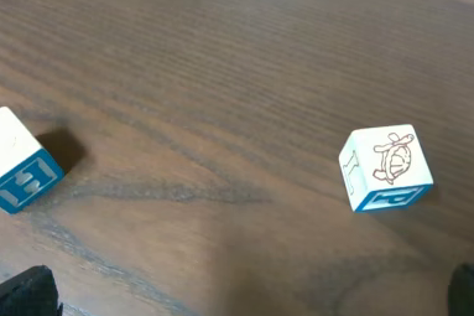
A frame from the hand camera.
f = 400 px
> Is the block seen at [11, 170] less than 19 cm from where the fingers end?
Yes.
